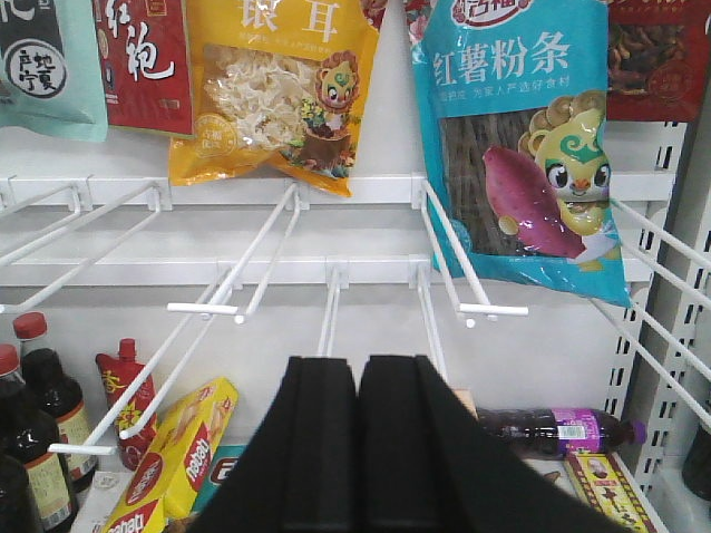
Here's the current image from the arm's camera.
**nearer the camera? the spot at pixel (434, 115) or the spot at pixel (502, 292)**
The spot at pixel (434, 115).

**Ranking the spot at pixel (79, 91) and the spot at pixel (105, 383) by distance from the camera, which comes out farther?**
The spot at pixel (105, 383).

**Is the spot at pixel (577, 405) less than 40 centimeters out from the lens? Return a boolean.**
False

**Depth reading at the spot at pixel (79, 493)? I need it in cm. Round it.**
67 centimeters.

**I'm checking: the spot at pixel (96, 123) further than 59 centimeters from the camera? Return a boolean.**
False

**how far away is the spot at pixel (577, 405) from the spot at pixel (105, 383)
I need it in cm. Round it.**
61 centimeters.

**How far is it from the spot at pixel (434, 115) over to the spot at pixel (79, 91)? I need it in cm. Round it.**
34 centimeters.

